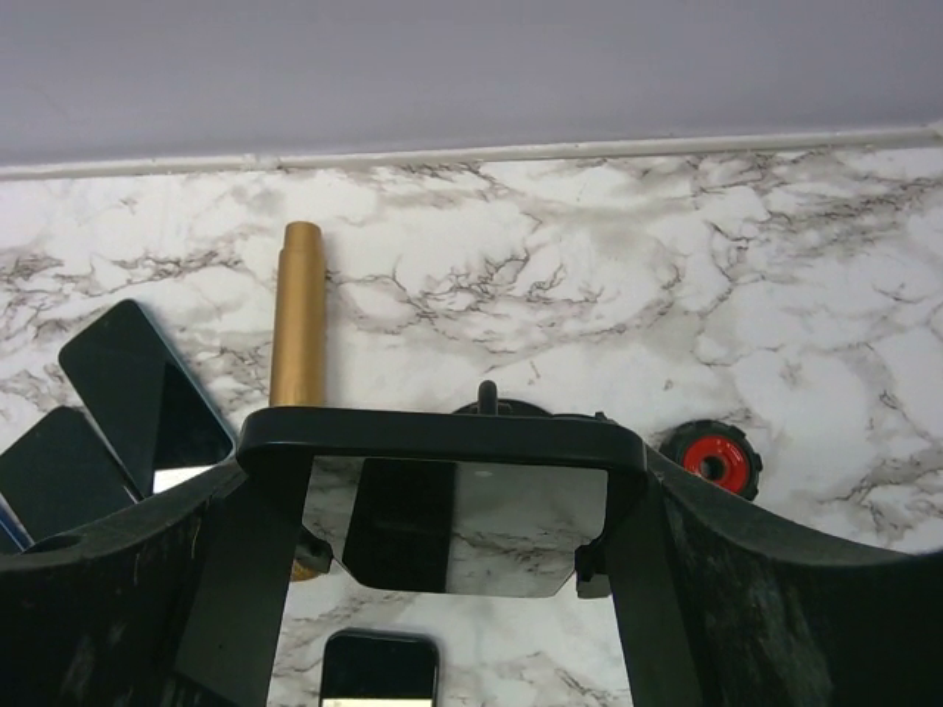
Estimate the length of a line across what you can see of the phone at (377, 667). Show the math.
True size: about 7.1 cm
Edges: (323, 667), (438, 667)
Size in the image = 438 - 323 = 115 px
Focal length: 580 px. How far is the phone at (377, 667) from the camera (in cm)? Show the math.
Distance from the camera = focal length * true size / size in the image = 580 * 7.1 / 115 = 35.8 cm
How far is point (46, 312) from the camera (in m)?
0.428
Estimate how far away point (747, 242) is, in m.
0.394
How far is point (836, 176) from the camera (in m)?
0.399
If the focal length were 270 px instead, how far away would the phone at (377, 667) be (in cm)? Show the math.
Distance from the camera = focal length * true size / size in the image = 270 * 7.1 / 115 = 16.7 cm
